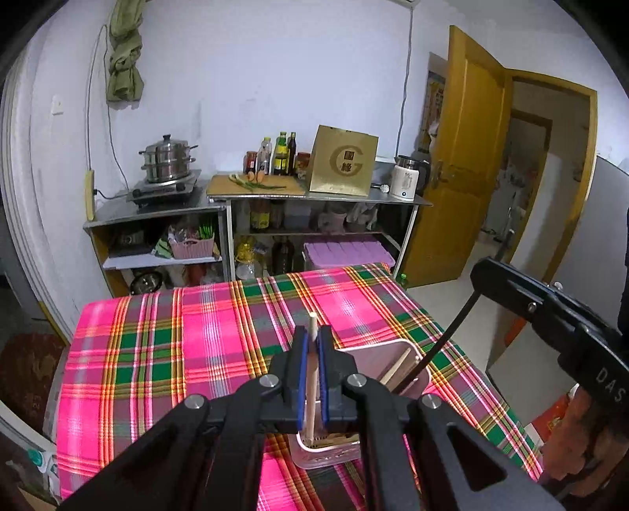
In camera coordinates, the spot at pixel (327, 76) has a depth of 3.5 feet.
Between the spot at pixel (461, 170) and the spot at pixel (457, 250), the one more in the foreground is the spot at pixel (461, 170).
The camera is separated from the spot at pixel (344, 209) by 4.9 feet.
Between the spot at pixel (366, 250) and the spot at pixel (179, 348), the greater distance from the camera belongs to the spot at pixel (366, 250).
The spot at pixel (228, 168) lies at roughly 4.1 feet from the camera.
